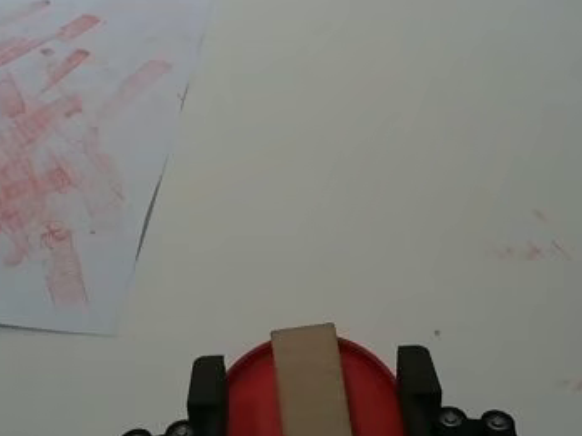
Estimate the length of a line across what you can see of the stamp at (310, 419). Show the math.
True span ≈ 1.6 cm
Edges: (281, 423), (348, 415)
Span in the image = sqrt((348 - 281)^2 + (423 - 415)^2) = 67 px
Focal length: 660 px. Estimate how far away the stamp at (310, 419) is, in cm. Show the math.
Distance = focal length * true span / span in the image = 660 * 1.6 / 67 = 15.8 cm
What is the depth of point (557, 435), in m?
0.206
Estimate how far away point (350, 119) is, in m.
0.281
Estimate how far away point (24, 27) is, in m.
0.328
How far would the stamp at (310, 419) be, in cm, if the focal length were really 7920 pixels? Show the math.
Distance = focal length * true span / span in the image = 7920 * 1.6 / 67 = 189.1 cm
